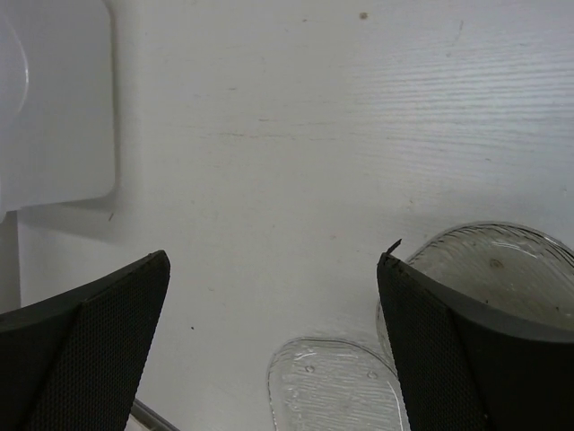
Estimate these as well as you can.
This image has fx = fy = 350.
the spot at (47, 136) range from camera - 39.0 cm
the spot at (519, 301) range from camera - 23.4 cm
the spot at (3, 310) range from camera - 74.5 cm
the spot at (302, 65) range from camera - 31.1 cm
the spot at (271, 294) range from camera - 35.4 cm
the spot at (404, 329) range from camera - 11.5 cm
